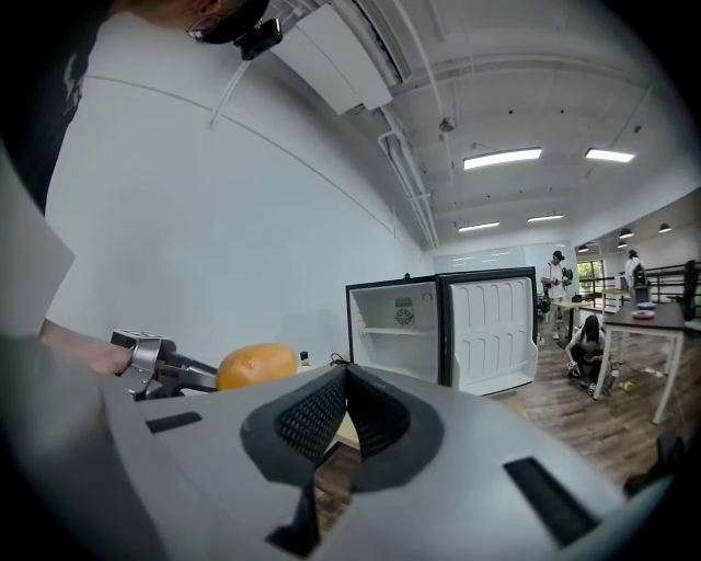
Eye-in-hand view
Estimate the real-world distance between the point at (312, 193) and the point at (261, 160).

0.398m

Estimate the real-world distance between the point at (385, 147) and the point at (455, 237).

3.890m

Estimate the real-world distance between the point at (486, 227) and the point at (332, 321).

5.049m

